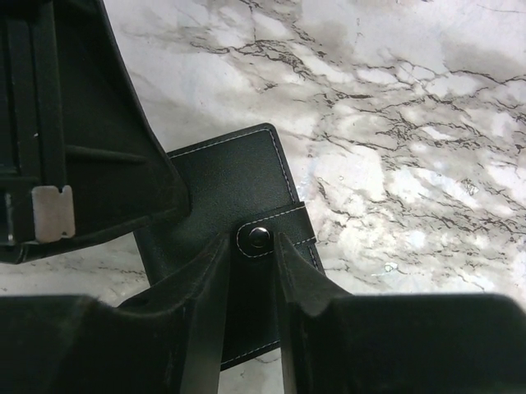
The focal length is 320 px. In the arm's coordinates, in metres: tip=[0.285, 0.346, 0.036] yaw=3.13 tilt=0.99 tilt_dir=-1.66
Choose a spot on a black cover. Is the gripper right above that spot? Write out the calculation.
Black cover: pixel (236, 174)
Going straight down, the gripper lands at: (251, 241)
Error right in the image ≈ -0.006 m
Error up in the image ≈ 0.033 m
Image right, in the arm's axes = (cos(yaw), sin(yaw)) = (cos(3.13), sin(3.13)) = (-1.000, 0.012)
Image up, in the arm's axes = (-sin(yaw), cos(yaw)) = (-0.012, -1.000)
Move = error right · image right + error up · image up = -0.006 · (-1.000, 0.012) + 0.033 · (-0.012, -1.000) = (0.006, -0.033) m
Target = tip + move = (0.285, 0.346) + (0.006, -0.033) = (0.291, 0.313) m
Distance to move = √(0.006² + (-0.033)²) = 0.034 m
Lined up (within 0.02 m)? 0.034 ≥ 0.02, so no
